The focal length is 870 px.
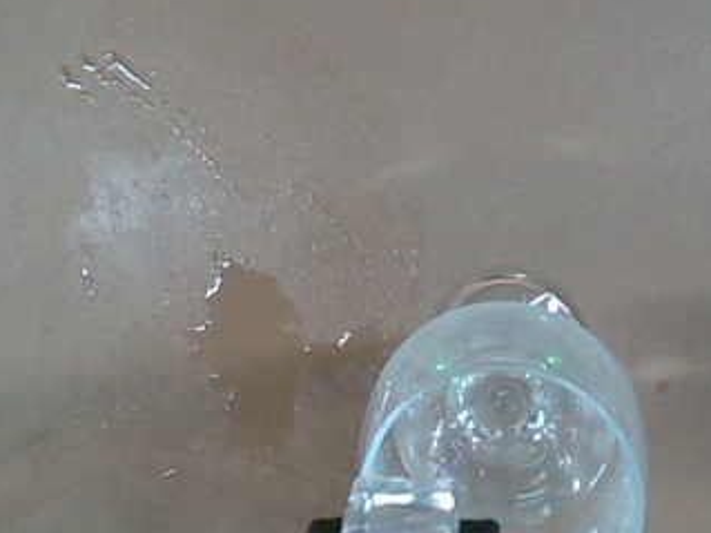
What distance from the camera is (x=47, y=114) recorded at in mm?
418

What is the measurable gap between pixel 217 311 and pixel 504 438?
0.24m

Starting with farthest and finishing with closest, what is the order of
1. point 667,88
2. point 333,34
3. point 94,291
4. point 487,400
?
point 94,291
point 333,34
point 667,88
point 487,400

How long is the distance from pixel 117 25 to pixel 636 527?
0.33 m

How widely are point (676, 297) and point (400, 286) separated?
12.3 centimetres

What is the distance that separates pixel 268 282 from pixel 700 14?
22.5 cm

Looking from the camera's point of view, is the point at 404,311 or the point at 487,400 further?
the point at 404,311

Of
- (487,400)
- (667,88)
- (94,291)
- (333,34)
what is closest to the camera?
(487,400)

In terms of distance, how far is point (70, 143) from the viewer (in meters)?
0.42

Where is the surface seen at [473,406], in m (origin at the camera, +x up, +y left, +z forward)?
(-0.030, -0.026, 0.184)

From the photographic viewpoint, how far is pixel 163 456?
0.42 meters

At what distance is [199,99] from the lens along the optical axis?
0.40 meters

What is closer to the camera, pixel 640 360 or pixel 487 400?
pixel 487 400

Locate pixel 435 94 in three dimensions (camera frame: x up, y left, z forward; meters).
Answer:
(0.076, -0.036, 0.381)

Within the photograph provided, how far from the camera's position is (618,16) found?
362 mm

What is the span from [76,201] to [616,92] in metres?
0.25

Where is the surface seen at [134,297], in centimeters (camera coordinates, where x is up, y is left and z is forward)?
(-1.4, 10.1, 41.6)

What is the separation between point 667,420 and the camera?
14.55 inches

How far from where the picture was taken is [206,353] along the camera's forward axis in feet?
1.35

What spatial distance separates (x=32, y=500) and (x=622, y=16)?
1.164ft

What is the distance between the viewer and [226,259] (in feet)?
1.33

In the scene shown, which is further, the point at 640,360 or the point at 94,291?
the point at 94,291

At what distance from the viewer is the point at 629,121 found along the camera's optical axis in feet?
1.20
